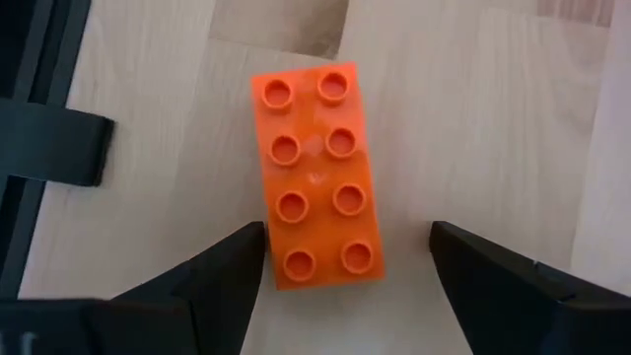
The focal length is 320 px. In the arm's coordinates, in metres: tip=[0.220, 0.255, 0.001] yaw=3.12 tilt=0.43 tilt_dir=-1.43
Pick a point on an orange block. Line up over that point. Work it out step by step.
Orange block: at (325, 241)
Going straight down, the gripper lands at: (348, 233)
Gap right in the image ~ -0.007 m
Gap up in the image ~ -0.001 m
Image right, in the arm's axes = (cos(yaw), sin(yaw)) = (cos(3.12), sin(3.12)) = (-1.000, 0.022)
Image up, in the arm's axes = (-sin(yaw), cos(yaw)) = (-0.022, -1.000)
Move = gap right * image right + gap up * image up = -0.007 * (-1.000, 0.022) + (-0.001) * (-0.022, -1.000) = (0.007, 0.001) m
Goal = tip + move = (0.220, 0.255) + (0.007, 0.001) = (0.227, 0.256) m
Length of the move = sqrt(0.007**2 + 0.001**2) = 0.007 m
Lined up to begin with (within 0.02 m)? 0.007 < 0.02, so yes
